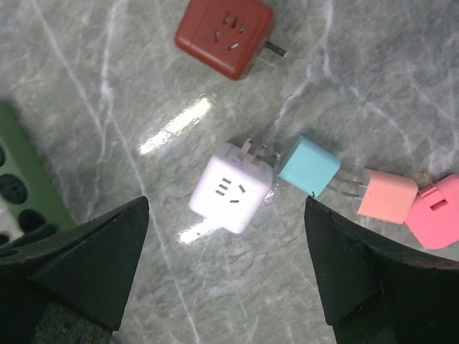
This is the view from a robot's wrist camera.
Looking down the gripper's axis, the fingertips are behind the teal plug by 83 millimeters.
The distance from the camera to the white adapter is 238 millimeters.
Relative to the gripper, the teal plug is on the right.
